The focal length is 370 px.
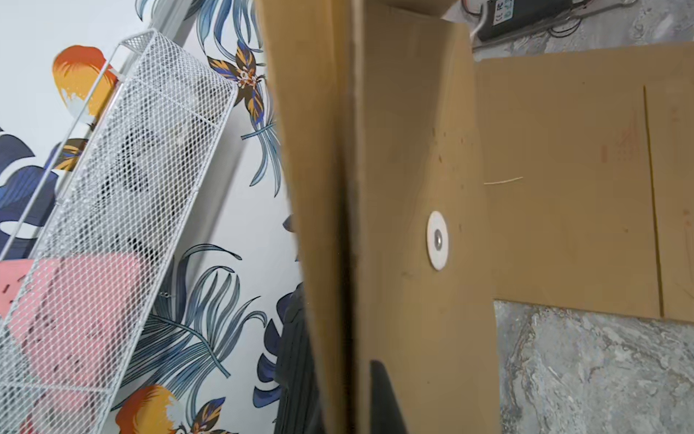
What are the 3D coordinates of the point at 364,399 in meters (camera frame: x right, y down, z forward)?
(0.004, 0.032, 0.073)

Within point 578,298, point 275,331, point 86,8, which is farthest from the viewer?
point 275,331

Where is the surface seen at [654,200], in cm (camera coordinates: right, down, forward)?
(31.2, -1.6, 36.0)

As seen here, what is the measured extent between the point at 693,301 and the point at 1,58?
2.288 feet

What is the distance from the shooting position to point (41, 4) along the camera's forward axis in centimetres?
39.9

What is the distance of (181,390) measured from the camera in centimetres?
54.8

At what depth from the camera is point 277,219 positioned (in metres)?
0.628

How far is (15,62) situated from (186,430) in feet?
1.580

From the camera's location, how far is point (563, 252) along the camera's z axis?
16.00 inches

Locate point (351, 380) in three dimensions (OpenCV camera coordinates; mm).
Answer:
(1, 28, 73)

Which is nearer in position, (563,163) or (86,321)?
(86,321)

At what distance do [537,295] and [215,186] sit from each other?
447 mm

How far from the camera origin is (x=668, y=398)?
0.321 metres

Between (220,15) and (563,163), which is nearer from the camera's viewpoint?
(563,163)

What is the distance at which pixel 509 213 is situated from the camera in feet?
1.522

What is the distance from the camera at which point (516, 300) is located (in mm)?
429

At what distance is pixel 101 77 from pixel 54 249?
21.1cm

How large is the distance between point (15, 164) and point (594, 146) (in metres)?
0.636

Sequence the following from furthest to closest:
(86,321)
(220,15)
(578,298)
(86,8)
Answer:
(220,15), (86,8), (578,298), (86,321)

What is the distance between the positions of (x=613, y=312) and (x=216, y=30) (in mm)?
616

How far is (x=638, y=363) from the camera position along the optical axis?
340mm

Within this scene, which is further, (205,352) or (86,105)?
(205,352)

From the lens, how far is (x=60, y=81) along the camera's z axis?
0.416 m
